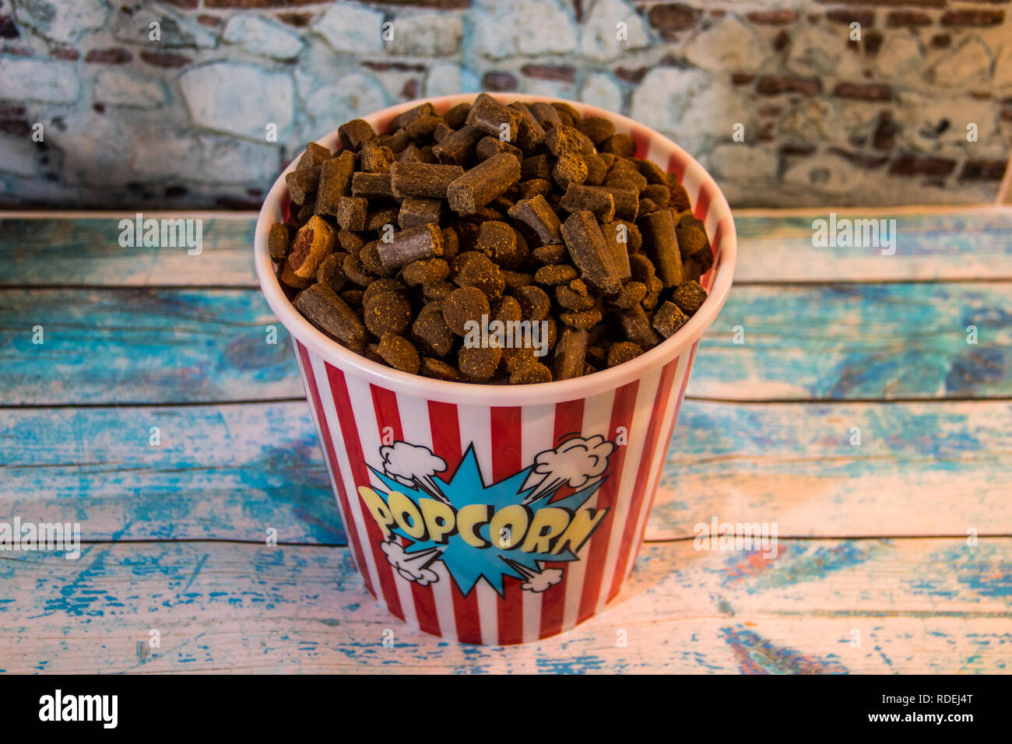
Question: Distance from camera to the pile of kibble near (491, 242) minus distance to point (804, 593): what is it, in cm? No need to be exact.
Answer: -9

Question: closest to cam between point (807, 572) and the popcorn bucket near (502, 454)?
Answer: popcorn bucket near (502, 454)

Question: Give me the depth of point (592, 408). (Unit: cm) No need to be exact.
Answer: 45

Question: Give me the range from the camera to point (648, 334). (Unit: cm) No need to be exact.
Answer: 47

